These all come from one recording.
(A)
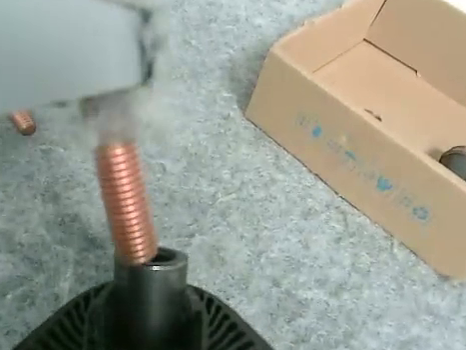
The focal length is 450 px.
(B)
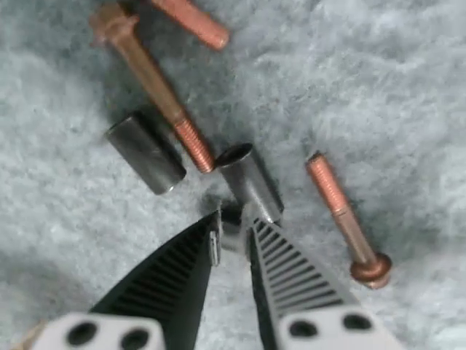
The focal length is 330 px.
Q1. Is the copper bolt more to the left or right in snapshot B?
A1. right

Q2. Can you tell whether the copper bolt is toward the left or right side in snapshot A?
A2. left

